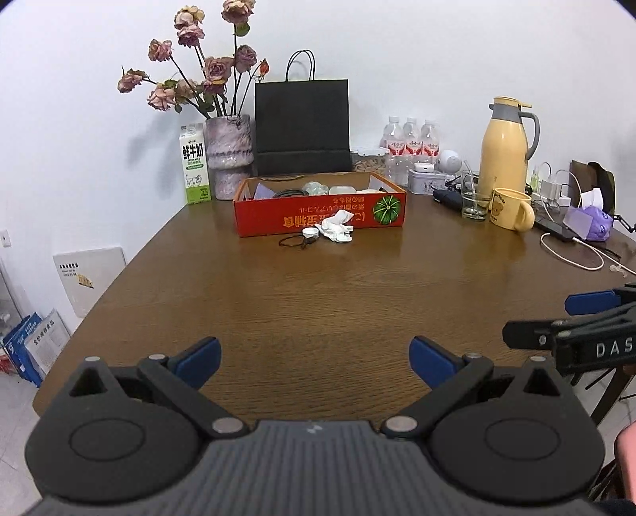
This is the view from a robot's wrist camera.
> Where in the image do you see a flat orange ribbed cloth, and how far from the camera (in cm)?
no flat orange ribbed cloth visible
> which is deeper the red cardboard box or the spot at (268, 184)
the spot at (268, 184)
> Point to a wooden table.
(318, 286)
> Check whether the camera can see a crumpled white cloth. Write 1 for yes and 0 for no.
1
